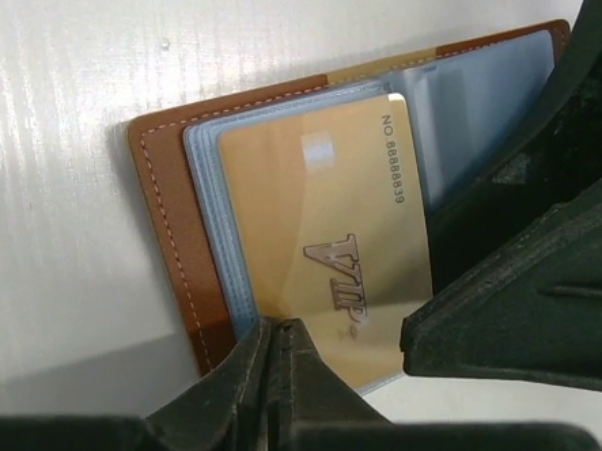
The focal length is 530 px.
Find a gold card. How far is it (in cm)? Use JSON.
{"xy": [322, 182], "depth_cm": 14.5}
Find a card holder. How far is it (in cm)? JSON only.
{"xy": [156, 146], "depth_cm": 13.0}
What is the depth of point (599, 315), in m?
0.122
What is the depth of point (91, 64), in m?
0.126
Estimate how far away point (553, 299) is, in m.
0.121
